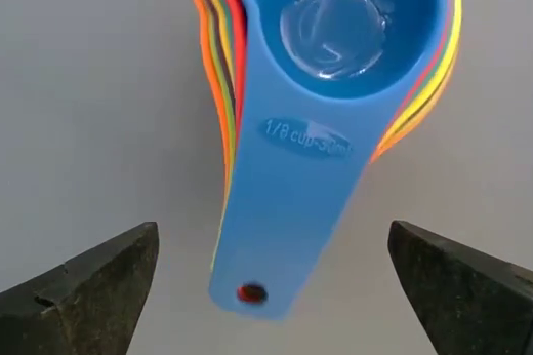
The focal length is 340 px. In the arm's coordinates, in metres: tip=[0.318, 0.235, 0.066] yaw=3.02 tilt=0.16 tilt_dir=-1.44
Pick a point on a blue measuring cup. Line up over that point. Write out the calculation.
Blue measuring cup: pixel (341, 52)
Spot straight below the gripper: (283, 237)
Gap right in the picture ≈ 0.015 m
Gap up in the picture ≈ 0.059 m
Picture right, in the arm's axes = (cos(yaw), sin(yaw)) = (cos(3.02), sin(3.02)) = (-0.993, 0.121)
Picture up, in the arm's axes = (-sin(yaw), cos(yaw)) = (-0.121, -0.993)
Move = gap right · picture right + gap up · picture up = 0.015 · (-0.993, 0.121) + 0.059 · (-0.121, -0.993) = (-0.022, -0.057) m
Target = tip + move = (0.318, 0.235) + (-0.022, -0.057) = (0.296, 0.178) m
Distance to move = √((-0.022)² + (-0.057)²) = 0.061 m
Lined up to begin with (within 0.02 m)? 0.061 ≥ 0.02, so no
